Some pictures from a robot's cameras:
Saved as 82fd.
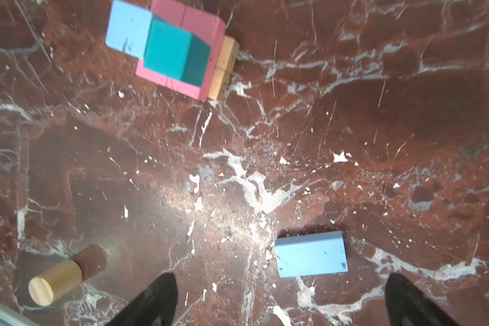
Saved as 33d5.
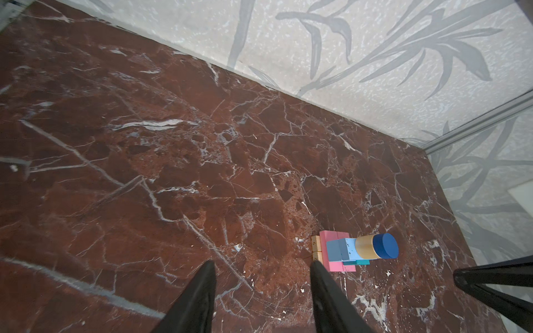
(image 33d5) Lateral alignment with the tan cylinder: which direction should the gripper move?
right
